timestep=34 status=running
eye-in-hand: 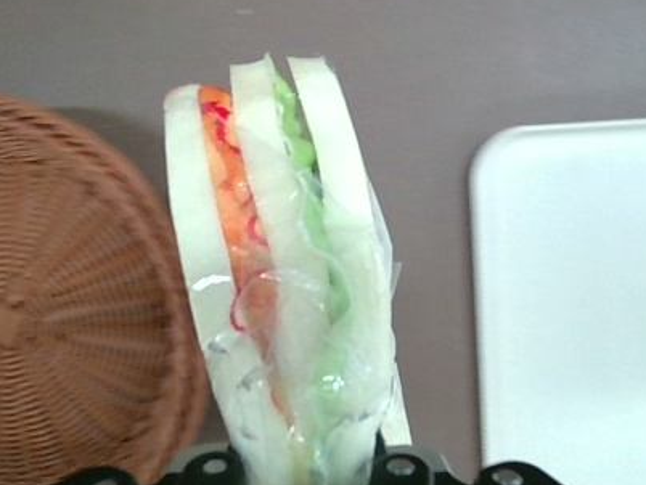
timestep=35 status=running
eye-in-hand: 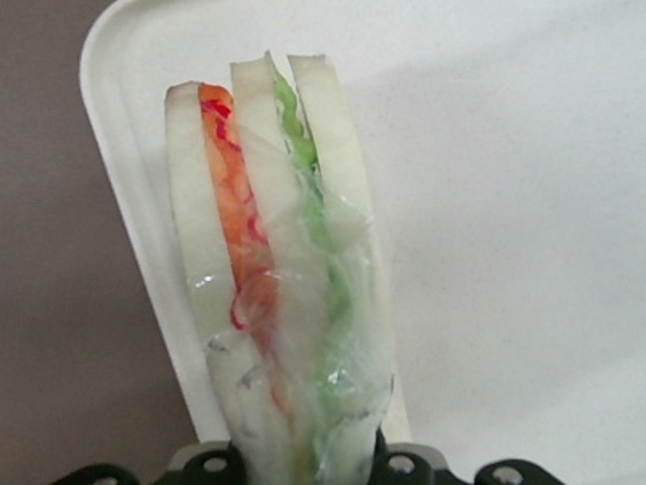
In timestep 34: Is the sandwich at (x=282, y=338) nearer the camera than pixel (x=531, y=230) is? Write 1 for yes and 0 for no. 1
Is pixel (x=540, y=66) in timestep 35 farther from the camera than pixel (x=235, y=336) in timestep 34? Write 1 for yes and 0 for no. 1
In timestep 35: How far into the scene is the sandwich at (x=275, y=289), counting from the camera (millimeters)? about 140 millimetres
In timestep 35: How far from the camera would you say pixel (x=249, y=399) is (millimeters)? about 131 millimetres
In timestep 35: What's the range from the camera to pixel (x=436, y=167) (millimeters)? about 248 millimetres
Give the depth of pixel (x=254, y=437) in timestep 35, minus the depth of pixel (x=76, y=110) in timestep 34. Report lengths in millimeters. -286 millimetres
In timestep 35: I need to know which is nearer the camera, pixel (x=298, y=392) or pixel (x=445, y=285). pixel (x=298, y=392)
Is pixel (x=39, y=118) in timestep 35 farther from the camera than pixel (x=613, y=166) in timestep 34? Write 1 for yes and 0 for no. 0
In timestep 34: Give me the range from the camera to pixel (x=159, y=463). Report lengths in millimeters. about 378 millimetres
